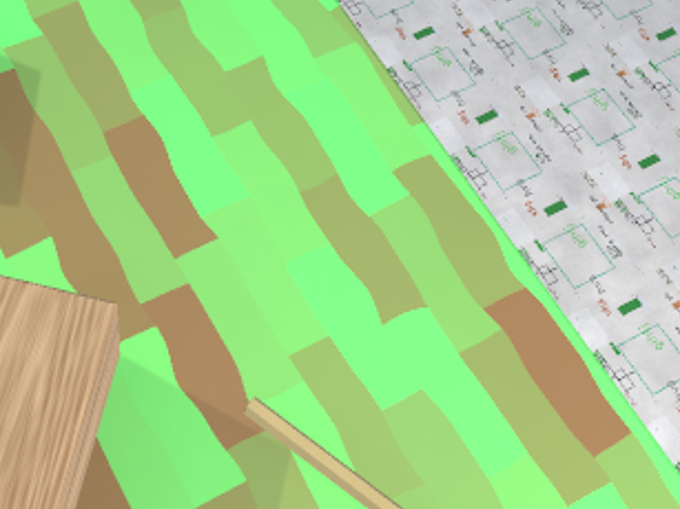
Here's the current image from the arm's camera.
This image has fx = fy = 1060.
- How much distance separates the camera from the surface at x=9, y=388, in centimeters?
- ~25.8 cm.
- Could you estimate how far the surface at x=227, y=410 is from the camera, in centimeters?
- ~30.7 cm.
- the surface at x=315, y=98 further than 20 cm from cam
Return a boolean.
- True
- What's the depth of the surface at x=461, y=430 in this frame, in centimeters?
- ~31.6 cm.
